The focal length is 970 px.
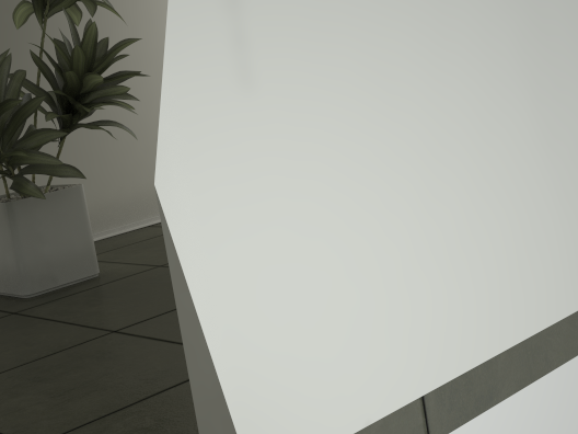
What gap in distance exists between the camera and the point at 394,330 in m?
1.86

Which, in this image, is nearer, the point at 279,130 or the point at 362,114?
the point at 279,130

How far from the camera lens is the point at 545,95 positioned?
2208 mm

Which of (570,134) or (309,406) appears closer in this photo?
(309,406)

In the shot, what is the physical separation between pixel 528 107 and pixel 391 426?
2.57 ft

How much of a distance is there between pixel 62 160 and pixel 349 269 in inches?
113

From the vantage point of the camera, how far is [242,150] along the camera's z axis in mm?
1595

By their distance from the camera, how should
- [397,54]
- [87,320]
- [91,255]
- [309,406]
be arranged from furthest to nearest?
[91,255], [87,320], [397,54], [309,406]

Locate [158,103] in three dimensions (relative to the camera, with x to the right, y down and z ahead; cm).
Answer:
(-65, -56, 475)

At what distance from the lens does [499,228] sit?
2088 mm

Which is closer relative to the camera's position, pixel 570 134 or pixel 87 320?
pixel 570 134

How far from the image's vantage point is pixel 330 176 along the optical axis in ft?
5.70

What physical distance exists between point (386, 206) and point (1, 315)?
6.04ft

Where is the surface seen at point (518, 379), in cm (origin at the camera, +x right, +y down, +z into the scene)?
(49, 35, 214)

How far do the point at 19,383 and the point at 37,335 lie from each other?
459mm

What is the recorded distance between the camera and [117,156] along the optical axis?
4598 millimetres

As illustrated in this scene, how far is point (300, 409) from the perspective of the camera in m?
1.69

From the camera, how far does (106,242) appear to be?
4.39 metres

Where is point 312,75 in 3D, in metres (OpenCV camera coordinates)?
(0.04, -0.25, 1.71)

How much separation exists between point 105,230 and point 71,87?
1200mm

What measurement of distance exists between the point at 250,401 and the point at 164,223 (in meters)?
0.35

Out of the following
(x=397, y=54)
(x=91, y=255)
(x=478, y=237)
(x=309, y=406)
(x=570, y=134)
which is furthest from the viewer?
(x=91, y=255)

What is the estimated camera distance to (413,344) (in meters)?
1.90
